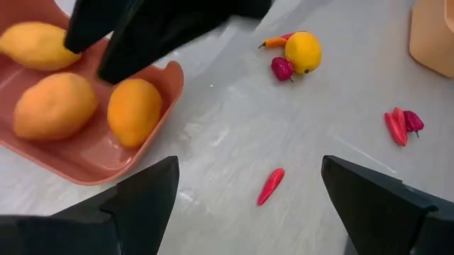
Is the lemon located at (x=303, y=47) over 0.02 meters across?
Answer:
Yes
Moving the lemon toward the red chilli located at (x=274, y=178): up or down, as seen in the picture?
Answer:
Down
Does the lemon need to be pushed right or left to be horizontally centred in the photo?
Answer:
Left
